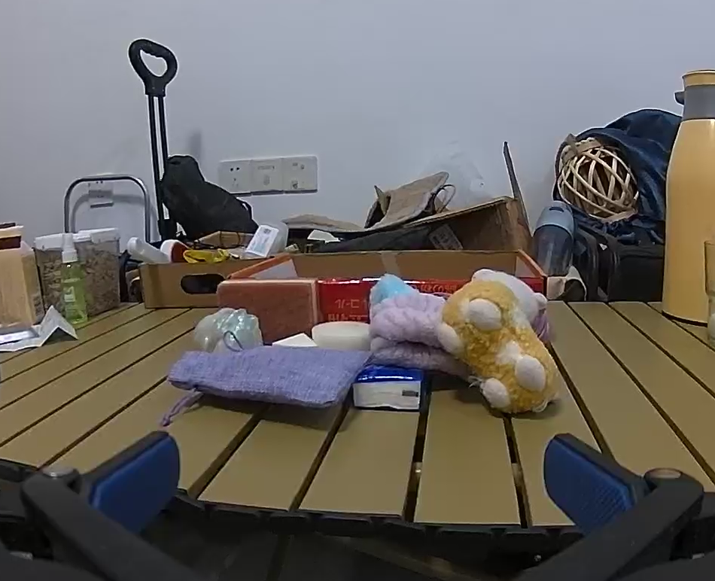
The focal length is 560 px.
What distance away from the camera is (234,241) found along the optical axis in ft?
3.52

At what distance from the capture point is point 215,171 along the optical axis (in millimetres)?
1377

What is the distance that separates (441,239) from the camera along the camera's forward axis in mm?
938

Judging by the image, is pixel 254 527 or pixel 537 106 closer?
pixel 254 527

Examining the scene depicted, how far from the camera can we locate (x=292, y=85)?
1.31 m

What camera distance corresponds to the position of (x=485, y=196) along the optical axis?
1.21 metres

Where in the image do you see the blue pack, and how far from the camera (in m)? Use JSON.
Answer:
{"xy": [390, 388], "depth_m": 0.398}

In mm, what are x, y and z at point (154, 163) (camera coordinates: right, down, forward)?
(-435, -274, 1128)

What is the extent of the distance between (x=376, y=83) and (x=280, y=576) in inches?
47.21

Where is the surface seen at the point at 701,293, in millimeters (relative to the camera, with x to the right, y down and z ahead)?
(398, 0, 561)

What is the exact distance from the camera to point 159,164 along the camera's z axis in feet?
3.78

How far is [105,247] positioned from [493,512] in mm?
719

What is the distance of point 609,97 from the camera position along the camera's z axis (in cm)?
117.9

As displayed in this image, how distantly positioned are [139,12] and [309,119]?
603 millimetres

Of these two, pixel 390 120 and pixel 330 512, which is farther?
pixel 390 120

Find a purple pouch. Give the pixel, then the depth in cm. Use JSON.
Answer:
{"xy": [266, 375], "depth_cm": 38.0}

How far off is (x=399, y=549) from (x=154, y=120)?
1096 mm

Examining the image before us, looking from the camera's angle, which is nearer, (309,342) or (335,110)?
(309,342)

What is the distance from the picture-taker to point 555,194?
3.952ft

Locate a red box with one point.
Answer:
(355,299)
